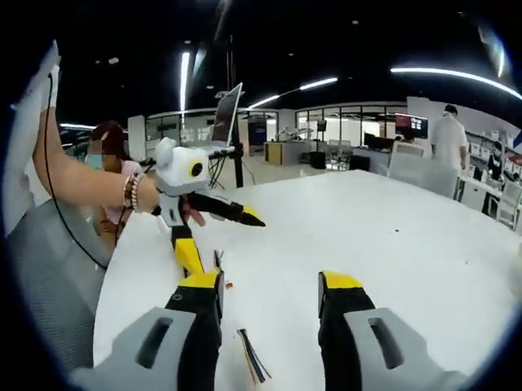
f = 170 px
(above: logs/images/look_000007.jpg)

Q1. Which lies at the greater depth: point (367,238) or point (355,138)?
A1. point (355,138)

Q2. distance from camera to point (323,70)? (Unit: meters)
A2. 3.23

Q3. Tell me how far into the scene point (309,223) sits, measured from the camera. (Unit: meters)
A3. 0.38

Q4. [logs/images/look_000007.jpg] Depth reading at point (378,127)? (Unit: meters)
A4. 4.43

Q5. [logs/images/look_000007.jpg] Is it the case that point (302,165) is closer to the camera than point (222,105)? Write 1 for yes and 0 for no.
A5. 0

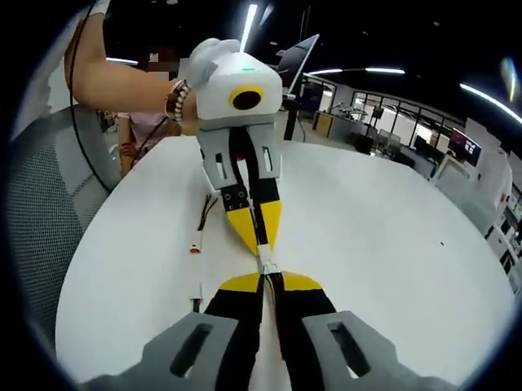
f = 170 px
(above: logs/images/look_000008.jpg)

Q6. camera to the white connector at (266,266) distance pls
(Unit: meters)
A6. 0.14

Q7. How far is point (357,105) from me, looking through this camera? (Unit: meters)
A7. 5.15

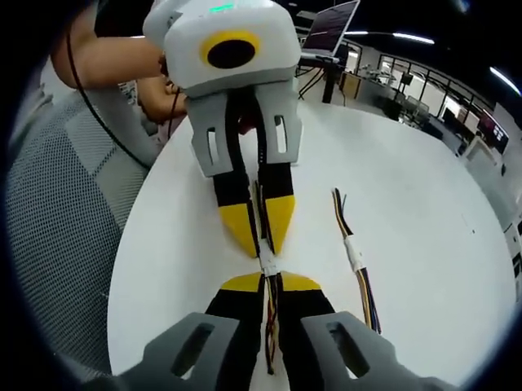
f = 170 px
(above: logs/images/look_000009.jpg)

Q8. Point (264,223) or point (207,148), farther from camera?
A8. point (264,223)

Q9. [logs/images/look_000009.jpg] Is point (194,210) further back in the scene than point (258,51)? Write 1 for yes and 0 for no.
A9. 1

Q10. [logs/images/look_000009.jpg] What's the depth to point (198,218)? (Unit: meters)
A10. 0.16

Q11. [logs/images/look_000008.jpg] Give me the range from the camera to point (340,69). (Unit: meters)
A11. 4.05

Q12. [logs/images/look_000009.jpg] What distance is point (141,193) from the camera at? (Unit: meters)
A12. 0.17

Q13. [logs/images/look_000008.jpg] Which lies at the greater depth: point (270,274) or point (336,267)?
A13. point (336,267)

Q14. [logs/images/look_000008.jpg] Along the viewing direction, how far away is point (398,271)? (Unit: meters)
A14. 0.16

